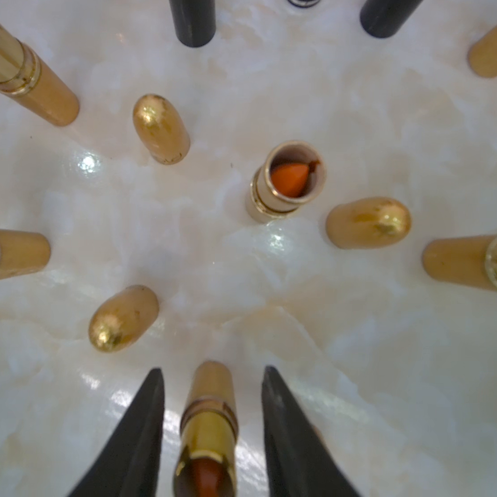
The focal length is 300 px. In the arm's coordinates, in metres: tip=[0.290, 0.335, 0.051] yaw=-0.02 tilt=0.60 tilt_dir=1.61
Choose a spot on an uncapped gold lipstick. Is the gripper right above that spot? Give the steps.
Uncapped gold lipstick: pixel (209, 419)
Spot straight below the gripper: (214, 383)
Offset right in the image ≈ -0.001 m
Offset up in the image ≈ -0.005 m
Image right, in the arm's axes = (cos(yaw), sin(yaw)) = (cos(-0.02), sin(-0.02)) = (1.000, -0.020)
Image up, in the arm's axes = (-sin(yaw), cos(yaw)) = (0.020, 1.000)
Move = offset right · image right + offset up · image up = -0.001 · (1.000, -0.020) + (-0.005) · (0.020, 1.000) = (-0.001, -0.005) m
Goal = tip + move = (0.290, 0.335) + (-0.001, -0.005) = (0.289, 0.330) m
Length of the move = √((-0.001)² + (-0.005)²) = 0.005 m
Lined up (within 0.02 m)? 0.005 < 0.02, so yes
